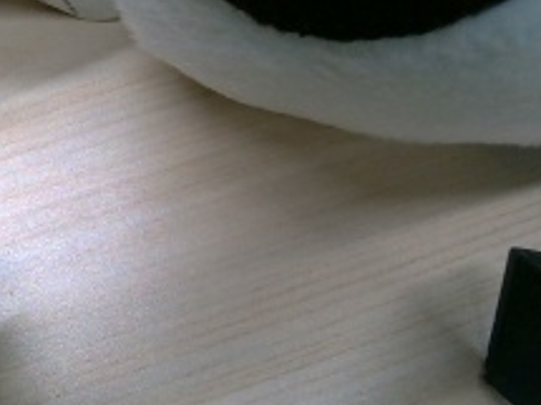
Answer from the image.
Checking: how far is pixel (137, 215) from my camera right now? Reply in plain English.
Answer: The camera sees pixel (137, 215) at a depth of 11.0 centimeters.
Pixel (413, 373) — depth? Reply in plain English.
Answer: Seen from the camera, pixel (413, 373) lies at a depth of 10.4 centimeters.
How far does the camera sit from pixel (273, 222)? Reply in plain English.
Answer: The distance between the camera and pixel (273, 222) comes out to 11.4 centimeters.
